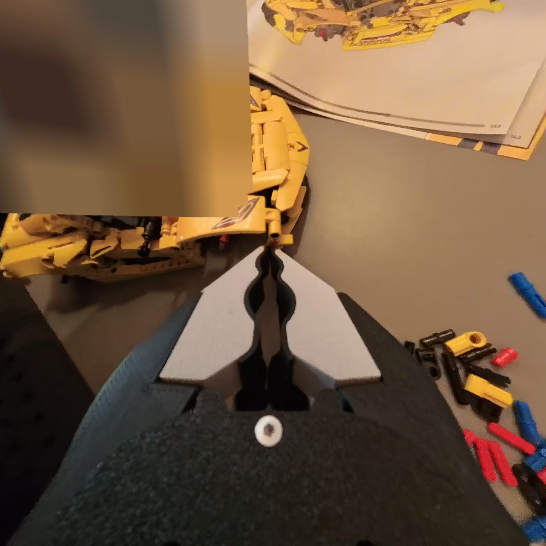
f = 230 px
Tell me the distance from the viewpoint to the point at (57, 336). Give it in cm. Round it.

21

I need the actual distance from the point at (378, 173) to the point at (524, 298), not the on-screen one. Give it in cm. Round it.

11

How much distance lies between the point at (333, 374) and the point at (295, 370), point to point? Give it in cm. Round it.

1

